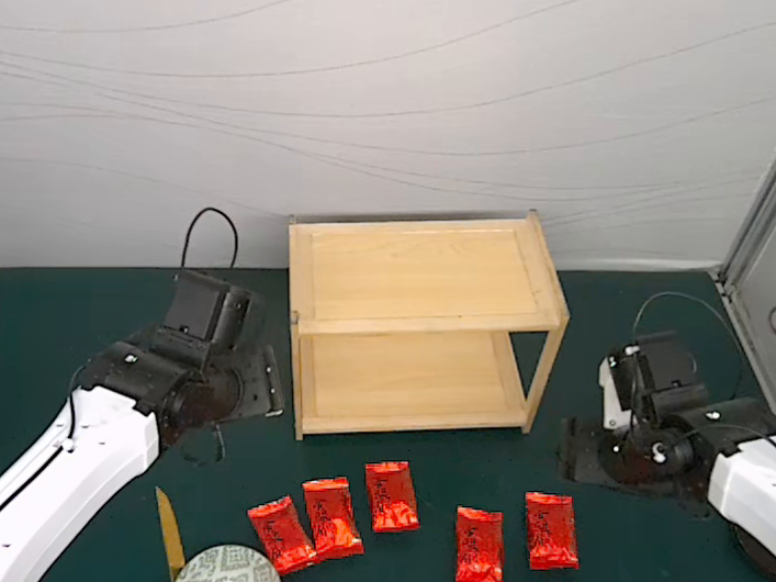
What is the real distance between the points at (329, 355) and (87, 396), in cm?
57.1
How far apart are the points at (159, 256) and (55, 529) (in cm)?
77.5
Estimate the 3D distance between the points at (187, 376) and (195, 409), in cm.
2.8
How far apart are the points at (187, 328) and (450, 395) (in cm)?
51.9
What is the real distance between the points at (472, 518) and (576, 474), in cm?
21.0
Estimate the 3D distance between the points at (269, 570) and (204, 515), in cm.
12.8
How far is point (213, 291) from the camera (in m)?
0.652
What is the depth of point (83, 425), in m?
0.546
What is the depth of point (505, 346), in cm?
113.1
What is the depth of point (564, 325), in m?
0.896
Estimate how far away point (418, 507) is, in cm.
96.8
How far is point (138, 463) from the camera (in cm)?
57.1
